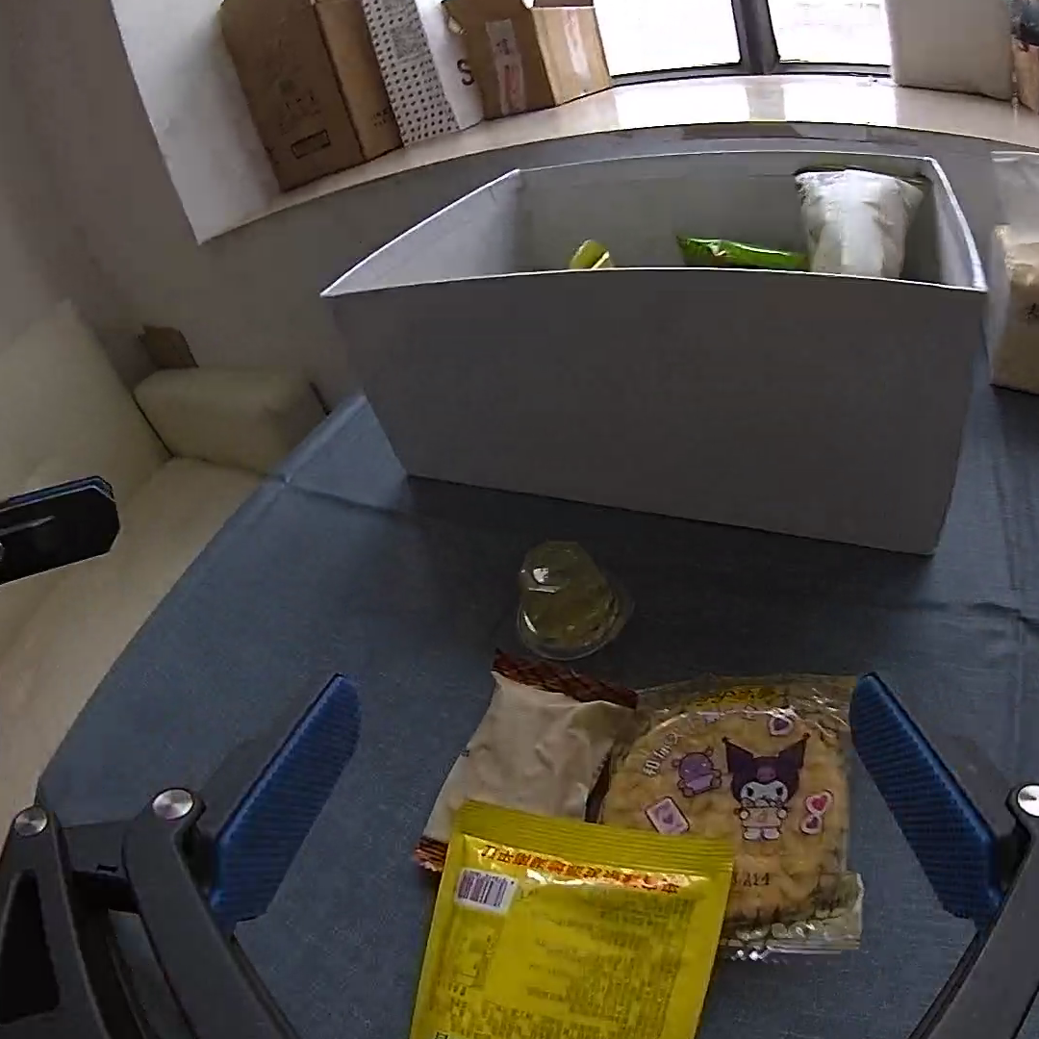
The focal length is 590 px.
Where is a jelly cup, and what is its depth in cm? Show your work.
Position in the image: (568, 600)
Edge pixels: (521, 564), (602, 648)
Span in the image = √((602 − 521)² + (648 − 564)²) = 117 px
Actual span ≈ 4.6 cm
Depth = focal length × actual span / span in the image = 590 × 4.6 / 117 = 23.2 cm
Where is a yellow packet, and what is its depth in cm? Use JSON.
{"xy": [570, 947], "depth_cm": 13.0}
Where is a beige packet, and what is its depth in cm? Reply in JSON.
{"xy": [537, 751], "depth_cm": 17.7}
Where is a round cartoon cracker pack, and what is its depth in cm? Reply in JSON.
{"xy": [745, 793], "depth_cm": 15.6}
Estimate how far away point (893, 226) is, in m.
0.228
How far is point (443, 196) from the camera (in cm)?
50.5
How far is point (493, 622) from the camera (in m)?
0.247
